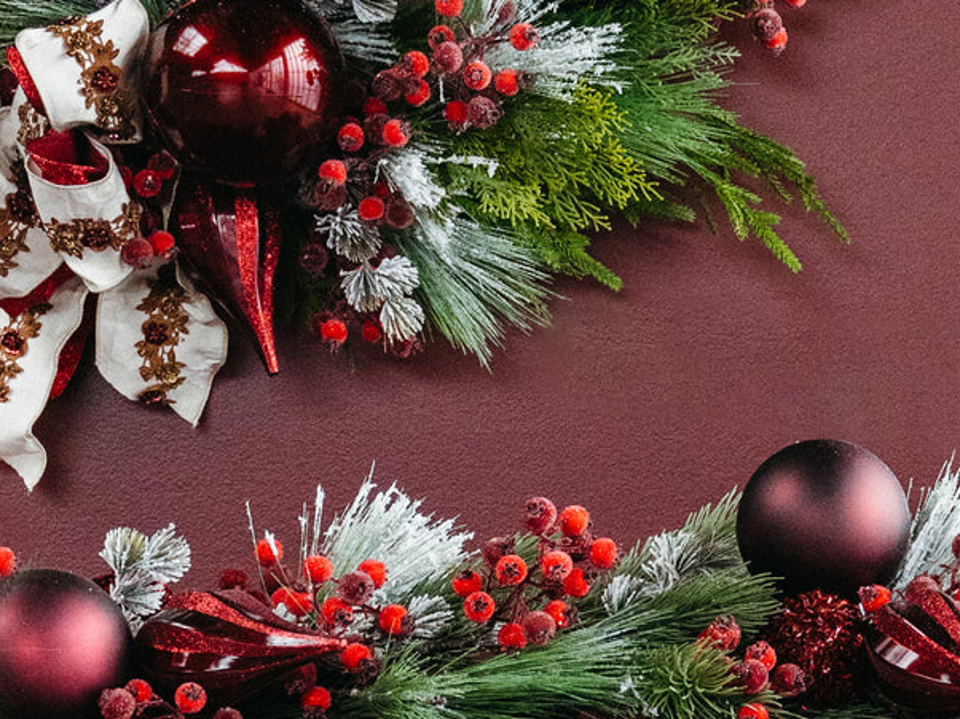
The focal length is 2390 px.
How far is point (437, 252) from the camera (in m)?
1.46
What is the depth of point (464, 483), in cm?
151.4
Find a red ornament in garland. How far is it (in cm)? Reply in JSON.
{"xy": [225, 644], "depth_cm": 128.6}
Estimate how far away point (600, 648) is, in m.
1.32
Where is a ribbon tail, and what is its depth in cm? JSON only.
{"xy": [26, 370], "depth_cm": 147.8}
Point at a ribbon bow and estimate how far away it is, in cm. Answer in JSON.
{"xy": [47, 225], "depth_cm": 144.2}
